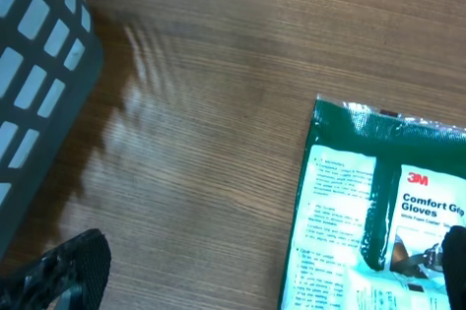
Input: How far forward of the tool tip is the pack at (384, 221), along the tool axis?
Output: 0.113 meters
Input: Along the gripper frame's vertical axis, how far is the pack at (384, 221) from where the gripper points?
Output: 0.091 meters down
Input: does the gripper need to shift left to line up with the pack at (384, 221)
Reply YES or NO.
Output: NO
